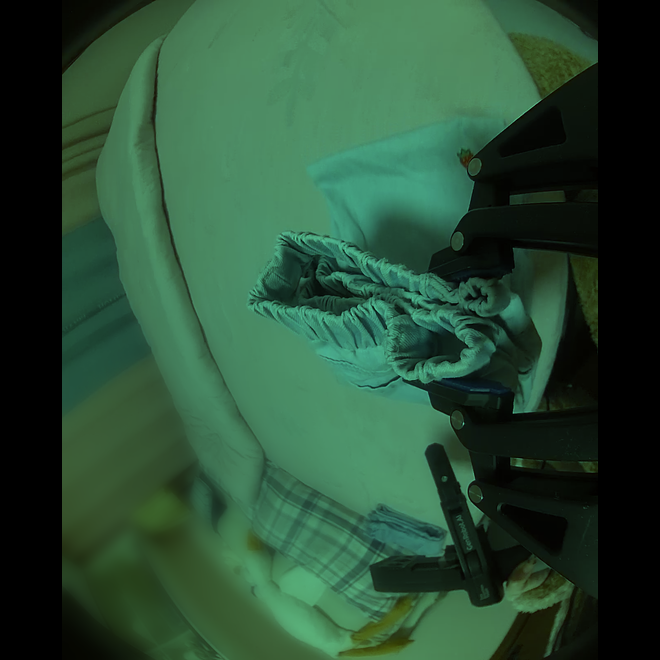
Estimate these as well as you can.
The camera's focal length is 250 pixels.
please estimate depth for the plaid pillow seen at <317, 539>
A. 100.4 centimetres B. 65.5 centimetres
B.
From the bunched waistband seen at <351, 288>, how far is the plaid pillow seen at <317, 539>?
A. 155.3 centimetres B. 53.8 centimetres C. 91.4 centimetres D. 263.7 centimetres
C.
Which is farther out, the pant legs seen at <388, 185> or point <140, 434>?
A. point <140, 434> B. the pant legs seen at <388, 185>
A.
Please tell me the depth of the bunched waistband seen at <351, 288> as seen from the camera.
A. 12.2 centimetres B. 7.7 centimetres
A.
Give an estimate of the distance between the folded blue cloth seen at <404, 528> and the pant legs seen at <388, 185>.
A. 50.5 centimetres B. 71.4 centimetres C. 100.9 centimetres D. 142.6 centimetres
B.
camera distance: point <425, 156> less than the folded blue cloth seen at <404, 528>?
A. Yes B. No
A.
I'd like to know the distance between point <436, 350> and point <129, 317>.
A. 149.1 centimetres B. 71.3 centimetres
A.
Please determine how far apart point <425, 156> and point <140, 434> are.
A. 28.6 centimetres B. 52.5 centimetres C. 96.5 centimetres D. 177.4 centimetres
D.
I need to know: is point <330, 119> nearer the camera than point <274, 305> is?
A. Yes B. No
B.
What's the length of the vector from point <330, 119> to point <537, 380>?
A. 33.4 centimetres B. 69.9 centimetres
A.
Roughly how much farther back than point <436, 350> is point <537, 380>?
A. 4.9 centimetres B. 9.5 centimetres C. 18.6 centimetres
B.
